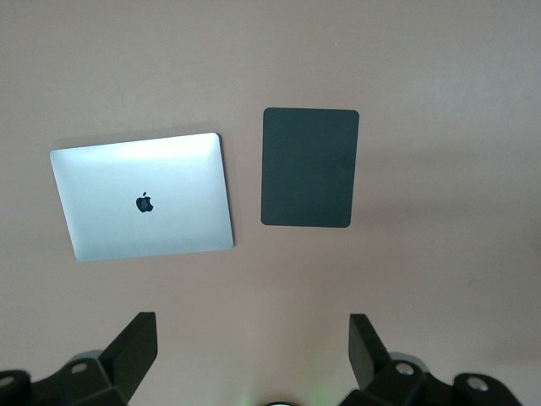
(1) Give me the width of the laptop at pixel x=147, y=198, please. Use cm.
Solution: Around 21.2 centimetres
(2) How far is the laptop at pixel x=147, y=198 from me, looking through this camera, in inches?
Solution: Around 23.3 inches
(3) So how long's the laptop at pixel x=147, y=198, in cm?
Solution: Around 30.7 centimetres
